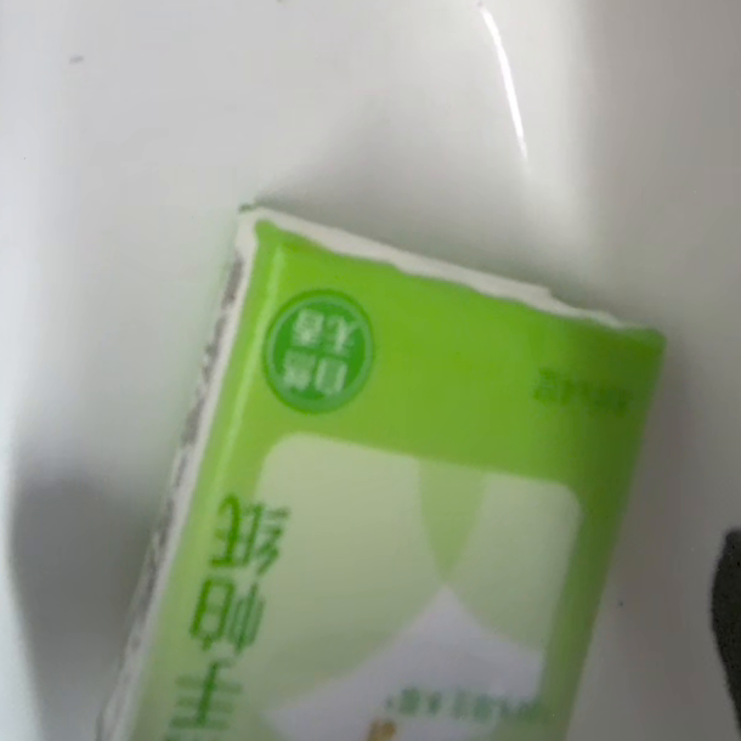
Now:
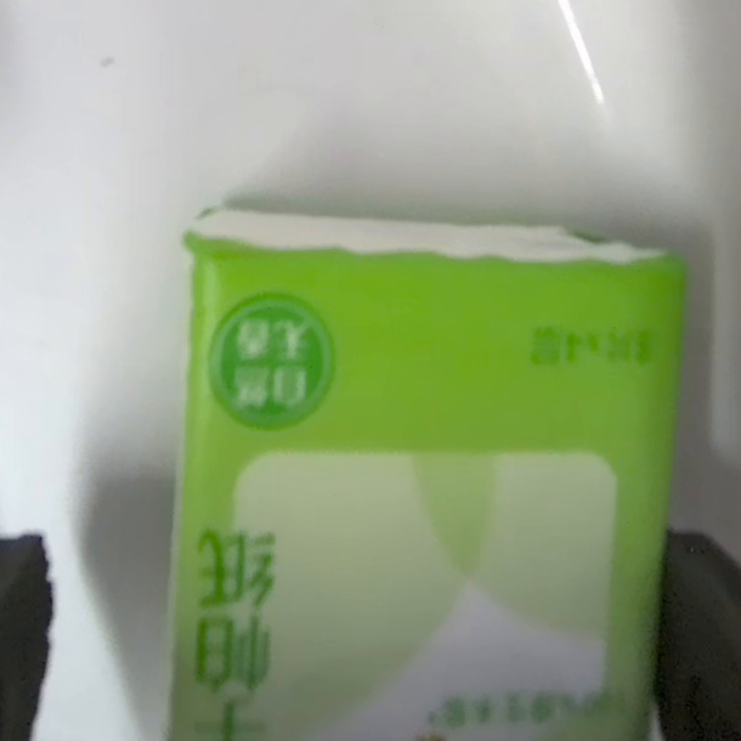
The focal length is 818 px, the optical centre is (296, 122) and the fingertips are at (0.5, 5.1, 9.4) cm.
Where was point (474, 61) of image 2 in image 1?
[419, 112]
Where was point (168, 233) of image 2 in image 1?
[120, 232]
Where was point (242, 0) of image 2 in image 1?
[213, 23]
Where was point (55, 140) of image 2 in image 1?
[13, 126]
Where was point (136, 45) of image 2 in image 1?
[105, 47]
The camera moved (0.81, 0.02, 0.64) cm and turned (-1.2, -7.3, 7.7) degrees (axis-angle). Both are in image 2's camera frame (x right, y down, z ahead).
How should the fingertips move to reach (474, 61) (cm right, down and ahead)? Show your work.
Match in image 1: (419, 112)
Lens distortion: small
Without the rotation = (419, 112) rotated by (1.2, 7.3, -7.7) degrees = (524, 70)
Parallax in x = 524 − 474 = 50 px
Pixels from centre = 524 − 296 = 228 px
Depth = (focal length × move right − pixels from centre × move ahead) / parallax = (818 × 0.81 − 228 × 0.64) / 50 = (662.58 − 145.92) / 50 = 516.66 / 50 = 10.3 cm
Right of the camera = (x − centre x) × depth / focal length = (474 − 296) × 10.3 / 818 = 2.2 cm
Down from the camera = (y − centre y) × depth / focal length = (61 − 122) × 10.3 / 818 = -0.8 cm
From the fingertips = (right, down, depth) − fingertips = (2.2, -0.8, 10.3) − (0.5, 5.1, 9.4) = (1.7, -5.9, 0.9) cm
Would closing now pinch that exact spot? no
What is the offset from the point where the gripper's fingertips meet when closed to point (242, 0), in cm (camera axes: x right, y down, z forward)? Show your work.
Match in image 1: (213, 23)
Lens distortion: small
Without the rotation = (213, 23) rotated by (1.2, 7.3, -7.7) degrees = (304, 11)
Parallax in x = 304 − 242 = 62 px
Pixels from centre = 304 − 296 = 8 px
Depth = (focal length × move right − pixels from centre × move ahead) / parallax = (818 × 0.81 − 8 × 0.64) / 62 = (662.58 − 5.12) / 62 = 657.46 / 62 = 10.6 cm
Right of the camera = (x − centre x) × depth / focal length = (242 − 296) × 10.6 / 818 = -0.7 cm
Down from the camera = (y − centre y) × depth / focal length = (0 − 122) × 10.6 / 818 = -1.6 cm
From the fingertips = (right, down, depth) − fingertips = (-0.7, -1.6, 10.6) − (0.5, 5.1, 9.4) = (-1.2, -6.7, 1.2) cm
Would closing now pinch that exact spot? no
